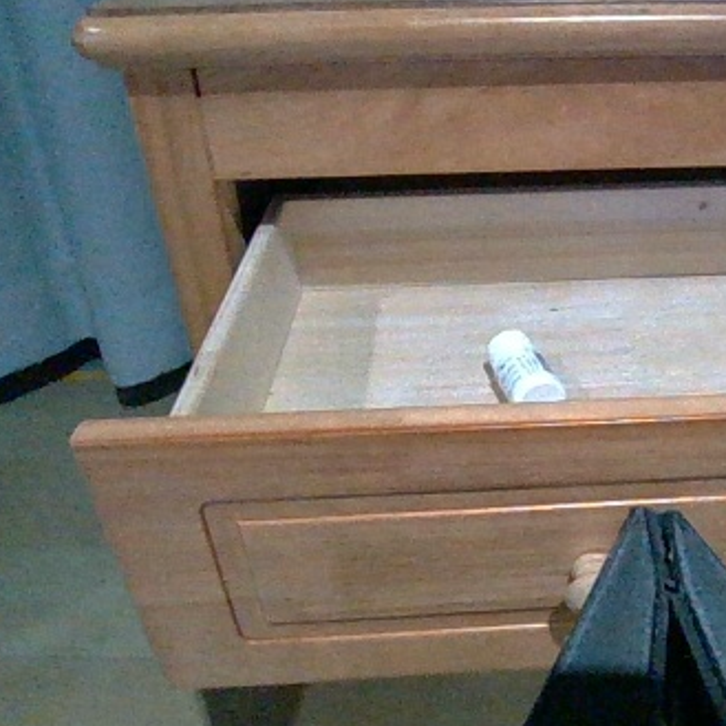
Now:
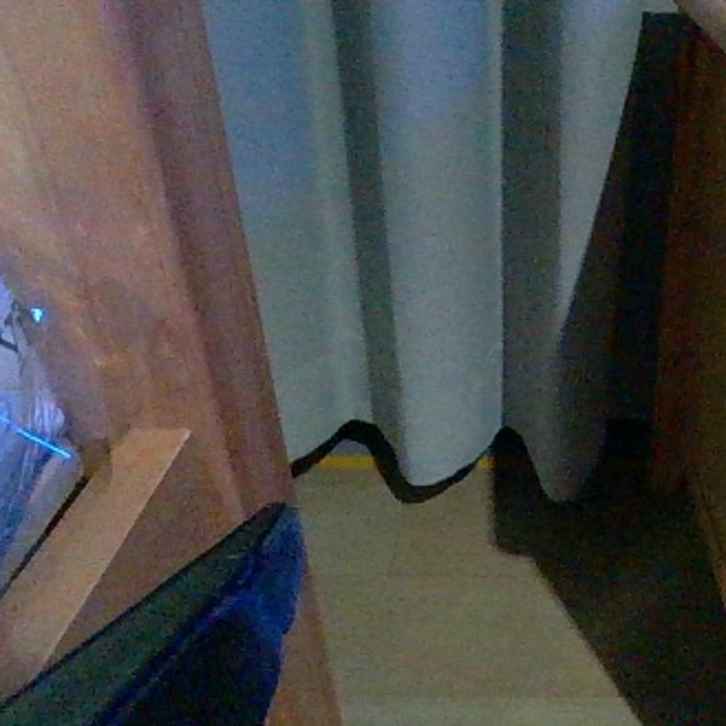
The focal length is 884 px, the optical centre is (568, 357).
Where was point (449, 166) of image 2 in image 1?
hidden
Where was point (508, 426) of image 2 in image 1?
hidden
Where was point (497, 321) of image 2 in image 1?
hidden
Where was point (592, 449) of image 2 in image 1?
hidden
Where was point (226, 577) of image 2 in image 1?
on the gripper
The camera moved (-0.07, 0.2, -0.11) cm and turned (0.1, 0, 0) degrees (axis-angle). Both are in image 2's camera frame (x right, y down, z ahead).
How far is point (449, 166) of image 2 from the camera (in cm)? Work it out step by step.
Same point in image 1: hidden, so can't triangulate
Depth ≈ 70.4 cm
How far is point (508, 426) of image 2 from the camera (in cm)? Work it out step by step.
Same point in image 1: hidden, so can't triangulate
Depth ≈ 93.9 cm
